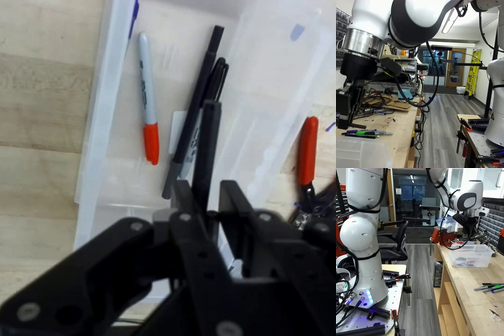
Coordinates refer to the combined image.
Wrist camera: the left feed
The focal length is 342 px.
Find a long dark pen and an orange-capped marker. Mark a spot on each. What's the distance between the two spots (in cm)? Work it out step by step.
Long dark pen: pixel (193, 112), depth ≈ 34.6 cm
Orange-capped marker: pixel (147, 88), depth ≈ 32.5 cm
Offset across the image ≈ 5.1 cm
Depth offset = 34.6 − 32.5 = 2.1 cm
Total distance = √(offset across the image² + depth offset²) = √(5.1² + 2.1²) = 5.5 cm
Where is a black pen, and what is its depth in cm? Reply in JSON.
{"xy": [208, 144], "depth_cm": 15.7}
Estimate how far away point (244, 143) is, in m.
0.39
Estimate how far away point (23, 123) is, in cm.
33.6
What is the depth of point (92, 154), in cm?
23.3
